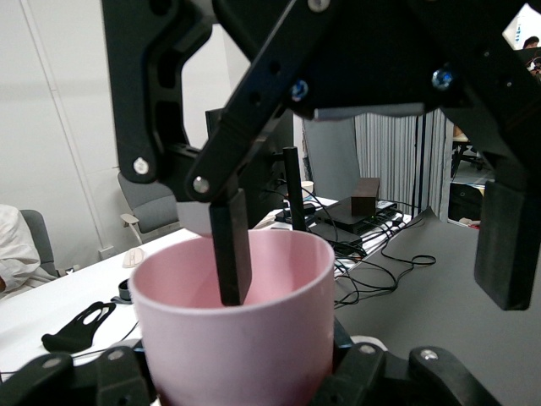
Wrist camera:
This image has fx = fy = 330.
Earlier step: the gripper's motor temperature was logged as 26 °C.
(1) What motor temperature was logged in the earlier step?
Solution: 26 °C
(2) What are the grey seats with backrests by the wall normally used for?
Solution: Sitting on
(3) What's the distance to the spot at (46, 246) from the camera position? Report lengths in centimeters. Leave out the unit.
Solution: 143.6
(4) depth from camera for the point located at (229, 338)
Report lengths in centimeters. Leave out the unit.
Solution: 8.3
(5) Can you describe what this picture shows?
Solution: Black gripper fingers are positioned around the rim of a pink cup, with a white table, tangled black cables and office chairs in the background.
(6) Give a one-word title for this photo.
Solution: Robotics
